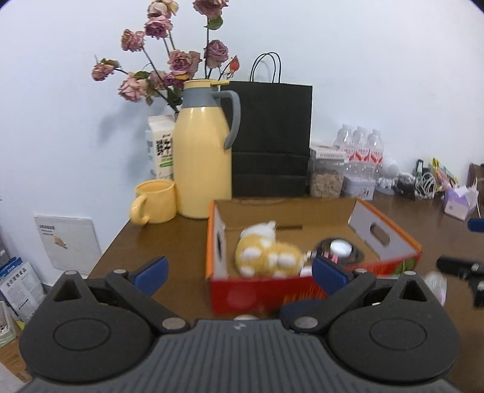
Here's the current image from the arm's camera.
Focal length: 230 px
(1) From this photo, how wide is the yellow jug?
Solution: The breadth of the yellow jug is about 13 centimetres.
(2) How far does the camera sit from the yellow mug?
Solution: Along the camera's viewing axis, the yellow mug is 47 centimetres out.
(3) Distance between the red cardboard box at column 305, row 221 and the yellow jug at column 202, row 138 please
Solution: A string stretched from the red cardboard box at column 305, row 221 to the yellow jug at column 202, row 138 would measure 28 centimetres.
